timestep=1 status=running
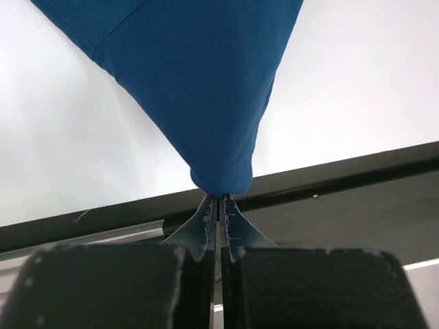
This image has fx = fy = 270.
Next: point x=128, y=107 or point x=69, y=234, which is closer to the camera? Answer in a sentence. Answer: When point x=128, y=107 and point x=69, y=234 are compared by distance to the camera, the closer is point x=128, y=107.
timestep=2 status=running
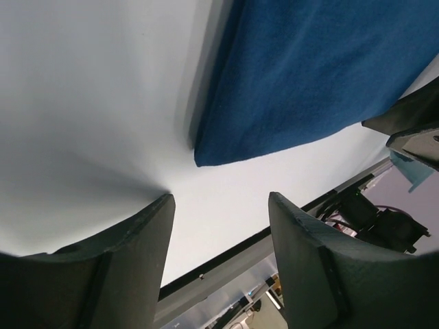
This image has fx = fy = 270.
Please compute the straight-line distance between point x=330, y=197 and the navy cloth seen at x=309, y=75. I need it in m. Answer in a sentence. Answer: In the real scene, point x=330, y=197 and the navy cloth seen at x=309, y=75 are separated by 0.398 m, point to point.
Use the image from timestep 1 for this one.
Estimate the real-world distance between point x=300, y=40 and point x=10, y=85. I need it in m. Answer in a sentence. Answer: From point x=300, y=40 to point x=10, y=85 it is 0.274 m.
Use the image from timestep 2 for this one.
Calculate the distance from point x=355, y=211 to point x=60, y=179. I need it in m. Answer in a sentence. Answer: The straight-line distance between point x=355, y=211 and point x=60, y=179 is 0.552 m.
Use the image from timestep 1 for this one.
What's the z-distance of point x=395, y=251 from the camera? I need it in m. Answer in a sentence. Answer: The camera sees point x=395, y=251 at a depth of 0.317 m.
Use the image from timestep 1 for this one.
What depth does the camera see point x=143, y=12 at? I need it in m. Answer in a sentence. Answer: The photo places point x=143, y=12 at a depth of 0.218 m.
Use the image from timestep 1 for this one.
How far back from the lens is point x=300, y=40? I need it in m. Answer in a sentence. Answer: The z-distance from the camera to point x=300, y=40 is 0.249 m.
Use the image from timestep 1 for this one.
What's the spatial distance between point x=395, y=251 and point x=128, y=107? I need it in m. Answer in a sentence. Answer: The direct distance between point x=395, y=251 and point x=128, y=107 works out to 0.349 m.
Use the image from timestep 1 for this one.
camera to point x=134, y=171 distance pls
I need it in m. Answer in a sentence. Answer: Looking through the camera, point x=134, y=171 is about 0.272 m away.
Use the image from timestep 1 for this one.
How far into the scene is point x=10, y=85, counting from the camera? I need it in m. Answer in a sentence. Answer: Point x=10, y=85 has a depth from the camera of 0.244 m.
